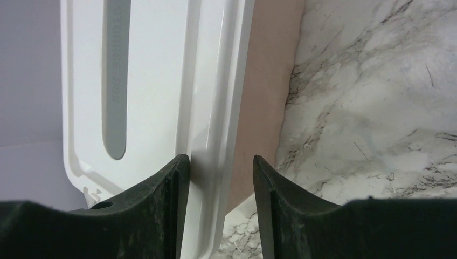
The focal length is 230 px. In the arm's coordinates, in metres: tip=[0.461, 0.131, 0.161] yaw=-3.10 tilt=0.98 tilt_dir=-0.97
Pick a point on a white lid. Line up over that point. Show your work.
White lid: pixel (168, 116)
Going straight down, the gripper lands at: (221, 160)
Gap right in the image ≈ -0.036 m
Gap up in the image ≈ 0.029 m
Image right, in the arm's axes = (cos(yaw), sin(yaw)) = (cos(-3.10), sin(-3.10)) = (-0.999, -0.042)
Image up, in the arm's axes = (-sin(yaw), cos(yaw)) = (0.042, -0.999)
Move = gap right × image right + gap up × image up = -0.036 × (-0.999, -0.042) + 0.029 × (0.042, -0.999) = (0.037, -0.027) m
Target = tip + move = (0.461, 0.131) + (0.037, -0.027) = (0.498, 0.104) m
Length of the move = √(0.037² + (-0.027)²) = 0.046 m
Lined up before moving (within 0.02 m)? 0.046 ≥ 0.02, so no
